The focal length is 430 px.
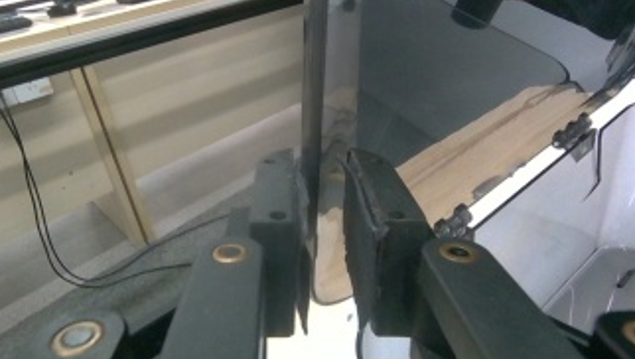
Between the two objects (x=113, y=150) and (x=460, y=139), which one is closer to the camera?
(x=460, y=139)

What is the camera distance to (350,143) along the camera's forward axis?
0.109m

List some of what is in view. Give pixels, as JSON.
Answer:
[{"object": "lid", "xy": [452, 71]}]

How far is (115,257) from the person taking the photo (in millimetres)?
1377

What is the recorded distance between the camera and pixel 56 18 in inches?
45.09

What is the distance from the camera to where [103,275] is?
1.316 m

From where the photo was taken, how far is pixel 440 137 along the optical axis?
14.8 cm

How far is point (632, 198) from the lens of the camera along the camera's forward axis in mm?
259

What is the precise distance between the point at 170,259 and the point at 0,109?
657mm

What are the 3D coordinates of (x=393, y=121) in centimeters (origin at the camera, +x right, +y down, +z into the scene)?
(2.1, -1.6, 12.2)

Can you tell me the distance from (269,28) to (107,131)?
641 mm

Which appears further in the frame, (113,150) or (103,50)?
(113,150)

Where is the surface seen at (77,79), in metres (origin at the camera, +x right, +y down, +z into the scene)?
(-0.642, -0.267, 1.079)

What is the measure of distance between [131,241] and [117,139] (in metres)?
0.393

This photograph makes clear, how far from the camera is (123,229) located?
4.702ft

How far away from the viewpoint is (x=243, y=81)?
1.456 meters

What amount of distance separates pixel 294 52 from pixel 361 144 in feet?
4.994

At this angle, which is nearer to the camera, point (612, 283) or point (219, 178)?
point (612, 283)
